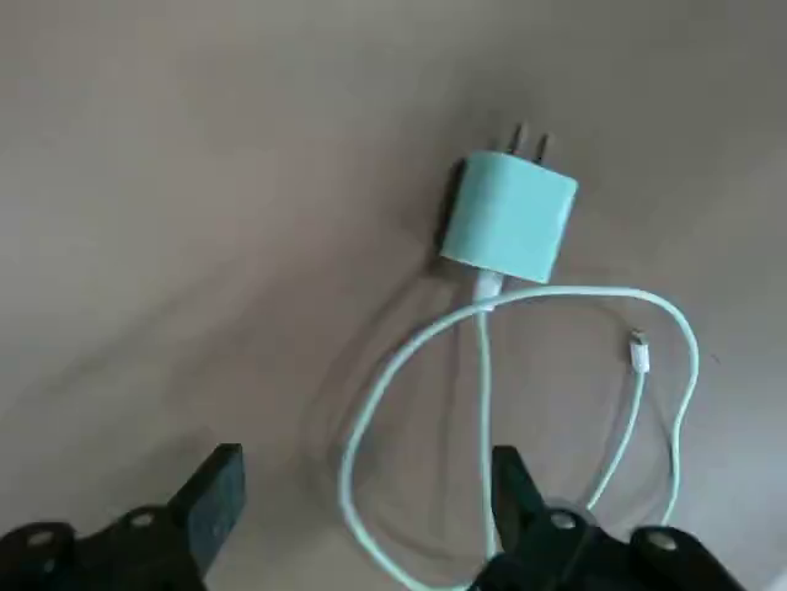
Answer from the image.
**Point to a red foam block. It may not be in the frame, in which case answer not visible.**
not visible

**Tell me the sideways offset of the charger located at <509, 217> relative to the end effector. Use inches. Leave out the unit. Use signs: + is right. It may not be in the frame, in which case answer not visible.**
2

